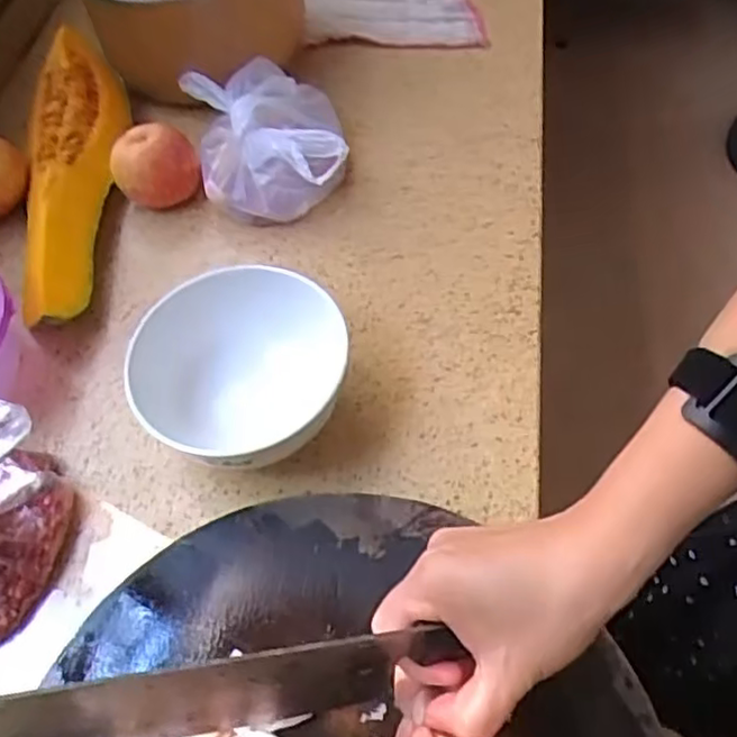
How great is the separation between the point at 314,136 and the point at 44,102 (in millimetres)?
299

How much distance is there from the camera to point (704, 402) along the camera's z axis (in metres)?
0.31

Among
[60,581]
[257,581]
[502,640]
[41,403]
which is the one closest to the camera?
[502,640]

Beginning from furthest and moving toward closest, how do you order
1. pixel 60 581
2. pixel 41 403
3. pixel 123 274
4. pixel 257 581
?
pixel 123 274
pixel 41 403
pixel 60 581
pixel 257 581

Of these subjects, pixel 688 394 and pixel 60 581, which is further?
pixel 60 581

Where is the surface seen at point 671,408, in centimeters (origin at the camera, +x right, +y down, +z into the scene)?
(13.1, 1.7, 32.0)

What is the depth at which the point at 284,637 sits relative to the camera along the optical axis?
0.45m

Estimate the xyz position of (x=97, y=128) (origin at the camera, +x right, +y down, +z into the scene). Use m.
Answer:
(-0.265, -0.235, 0.724)

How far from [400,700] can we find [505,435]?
0.801ft

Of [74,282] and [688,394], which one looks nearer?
[688,394]

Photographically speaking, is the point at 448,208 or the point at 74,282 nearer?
the point at 74,282

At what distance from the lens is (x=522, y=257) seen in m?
0.65

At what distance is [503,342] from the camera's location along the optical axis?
0.61m

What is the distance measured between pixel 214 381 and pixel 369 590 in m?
0.20

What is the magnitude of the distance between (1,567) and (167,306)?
0.21 metres

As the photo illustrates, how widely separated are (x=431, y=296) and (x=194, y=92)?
1.054 feet

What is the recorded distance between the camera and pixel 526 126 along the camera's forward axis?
758 mm

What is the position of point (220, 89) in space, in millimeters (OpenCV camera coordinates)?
(-142, -268, 710)

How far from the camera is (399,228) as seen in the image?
2.249ft

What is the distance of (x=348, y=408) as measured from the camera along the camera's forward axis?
58.1 cm

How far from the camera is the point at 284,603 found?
460 mm

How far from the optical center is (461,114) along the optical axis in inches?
30.03

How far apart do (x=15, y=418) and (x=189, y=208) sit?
337 millimetres
